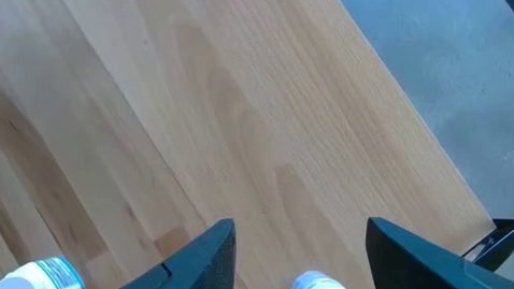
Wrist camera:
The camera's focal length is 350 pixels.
fingertips to the labelled white bottle at (x=45, y=283), forward component along the gripper's axis only?
A) 29.9 centimeters
B) 16.4 centimeters
Answer:
B
Is the labelled white bottle at (x=45, y=283) left or right of the gripper, and by how much?
A) right 21.8 centimeters
B) left 21.8 centimeters
Answer:
B
